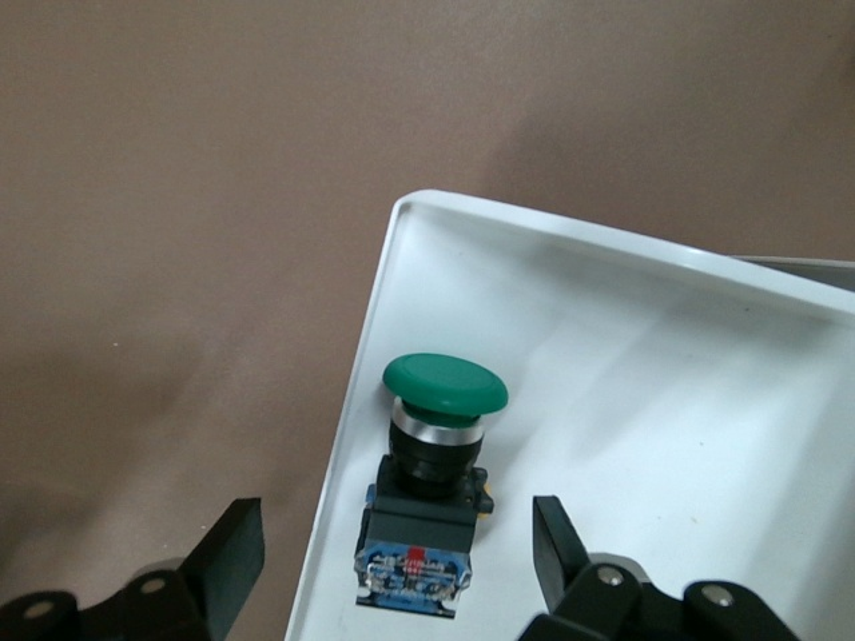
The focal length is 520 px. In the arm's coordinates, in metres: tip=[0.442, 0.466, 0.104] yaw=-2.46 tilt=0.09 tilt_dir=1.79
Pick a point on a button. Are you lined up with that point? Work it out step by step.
Button: at (430, 468)
Where the gripper would land: (396, 510)
Error right in the picture ≈ 0.011 m
Error up in the picture ≈ 0.018 m
Picture right, in the arm's axes = (cos(yaw), sin(yaw)) = (cos(-2.46), sin(-2.46)) = (-0.777, -0.630)
Picture up, in the arm's axes = (-sin(yaw), cos(yaw)) = (0.630, -0.777)
Move = error right × picture right + error up × picture up = 0.011 × (-0.777, -0.630) + 0.018 × (0.630, -0.777) = (0.003, -0.021) m
New position = tip + move = (0.442, 0.466) + (0.003, -0.021) = (0.445, 0.445) m
Length of the move = √(0.003² + (-0.021)²) = 0.021 m
Lined up (within 0.02 m)? 0.021 ≥ 0.02, so no
